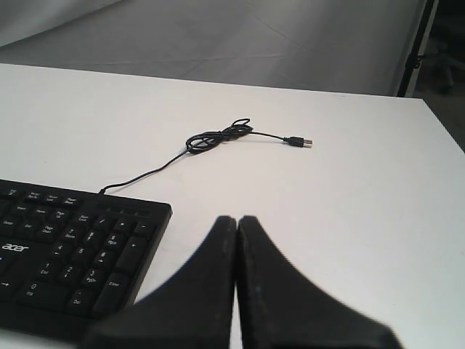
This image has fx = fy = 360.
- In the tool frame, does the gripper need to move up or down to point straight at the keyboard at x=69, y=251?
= down
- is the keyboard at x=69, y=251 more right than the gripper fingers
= no
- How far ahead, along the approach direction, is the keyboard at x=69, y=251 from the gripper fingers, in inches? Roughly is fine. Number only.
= 5
